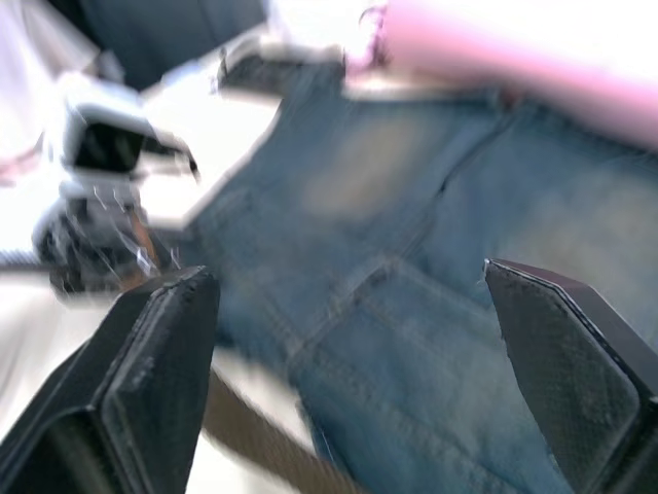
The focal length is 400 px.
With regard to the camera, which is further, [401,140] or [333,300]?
[401,140]

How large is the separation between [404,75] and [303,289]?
34.4 cm

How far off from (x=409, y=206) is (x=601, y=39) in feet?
0.719

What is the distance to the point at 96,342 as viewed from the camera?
63mm

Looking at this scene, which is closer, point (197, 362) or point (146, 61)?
point (197, 362)

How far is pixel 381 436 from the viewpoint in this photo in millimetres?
240

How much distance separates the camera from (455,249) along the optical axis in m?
0.323

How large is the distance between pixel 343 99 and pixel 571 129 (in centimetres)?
26.7

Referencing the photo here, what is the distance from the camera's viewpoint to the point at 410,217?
35.5 centimetres

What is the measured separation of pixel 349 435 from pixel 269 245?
0.605ft

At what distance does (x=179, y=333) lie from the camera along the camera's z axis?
7.1 cm

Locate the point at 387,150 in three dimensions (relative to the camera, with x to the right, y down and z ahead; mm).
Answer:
(61, -98, 427)

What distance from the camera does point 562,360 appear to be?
71 mm

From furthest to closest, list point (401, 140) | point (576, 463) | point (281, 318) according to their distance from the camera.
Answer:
point (401, 140) > point (281, 318) > point (576, 463)

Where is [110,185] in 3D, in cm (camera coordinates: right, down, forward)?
(-12.8, -3.4, 23.4)

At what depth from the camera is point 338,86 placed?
548 millimetres

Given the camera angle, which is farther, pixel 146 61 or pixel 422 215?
pixel 146 61

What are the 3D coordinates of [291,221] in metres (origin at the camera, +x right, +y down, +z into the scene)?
(-0.036, -0.021, 0.389)

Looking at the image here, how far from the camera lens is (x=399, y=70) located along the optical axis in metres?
0.536

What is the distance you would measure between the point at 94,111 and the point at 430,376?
25.1cm

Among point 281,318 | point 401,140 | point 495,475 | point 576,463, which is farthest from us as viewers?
point 401,140

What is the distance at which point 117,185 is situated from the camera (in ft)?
0.770
